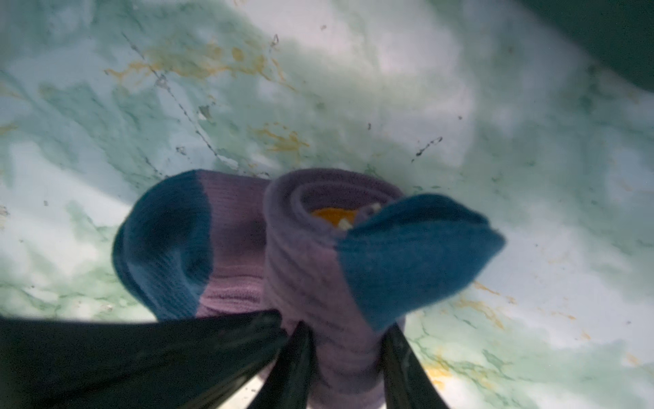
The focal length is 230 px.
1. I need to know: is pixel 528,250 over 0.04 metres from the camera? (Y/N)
Y.
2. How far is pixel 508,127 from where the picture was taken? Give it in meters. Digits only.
0.091
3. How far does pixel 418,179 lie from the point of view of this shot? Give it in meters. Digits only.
0.099
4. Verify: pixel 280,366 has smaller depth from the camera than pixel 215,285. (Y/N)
Y.
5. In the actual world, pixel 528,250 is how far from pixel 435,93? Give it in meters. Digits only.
0.076
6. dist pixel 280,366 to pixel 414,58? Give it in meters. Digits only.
0.110
